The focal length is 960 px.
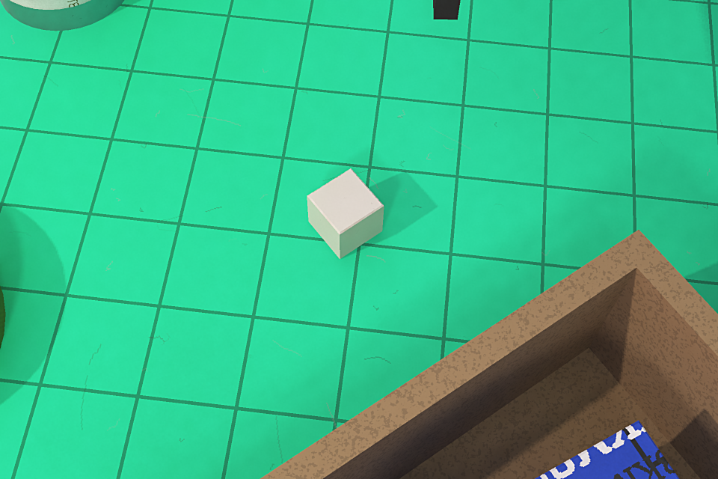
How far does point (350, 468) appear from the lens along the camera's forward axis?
30.1cm

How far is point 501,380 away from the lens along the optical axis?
0.335 meters

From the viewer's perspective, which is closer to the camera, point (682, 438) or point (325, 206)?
point (682, 438)

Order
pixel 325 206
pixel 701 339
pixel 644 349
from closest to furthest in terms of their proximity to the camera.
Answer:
pixel 701 339 < pixel 644 349 < pixel 325 206

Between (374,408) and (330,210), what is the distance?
11.5 centimetres

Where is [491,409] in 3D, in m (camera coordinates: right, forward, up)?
(0.050, 0.365, -0.064)

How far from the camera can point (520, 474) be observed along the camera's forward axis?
1.192 feet

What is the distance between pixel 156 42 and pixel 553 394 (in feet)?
0.818

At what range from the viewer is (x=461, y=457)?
366mm

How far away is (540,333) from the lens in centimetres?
31.4

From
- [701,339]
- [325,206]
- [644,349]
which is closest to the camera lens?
[701,339]

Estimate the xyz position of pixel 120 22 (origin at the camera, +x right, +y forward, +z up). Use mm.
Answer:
(-116, 469, 106)

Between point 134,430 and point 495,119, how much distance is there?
0.211 m

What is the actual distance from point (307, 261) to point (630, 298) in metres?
0.137

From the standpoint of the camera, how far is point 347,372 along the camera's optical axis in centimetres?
38.5

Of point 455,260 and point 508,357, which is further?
point 455,260

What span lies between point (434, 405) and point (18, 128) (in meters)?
0.248

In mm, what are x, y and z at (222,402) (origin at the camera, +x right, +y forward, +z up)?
(-54, 378, -64)

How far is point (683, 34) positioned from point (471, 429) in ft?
0.760

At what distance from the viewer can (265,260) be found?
408 millimetres

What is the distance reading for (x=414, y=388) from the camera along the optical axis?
0.303 meters

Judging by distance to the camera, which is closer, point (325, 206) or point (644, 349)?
point (644, 349)

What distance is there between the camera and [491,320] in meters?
0.396
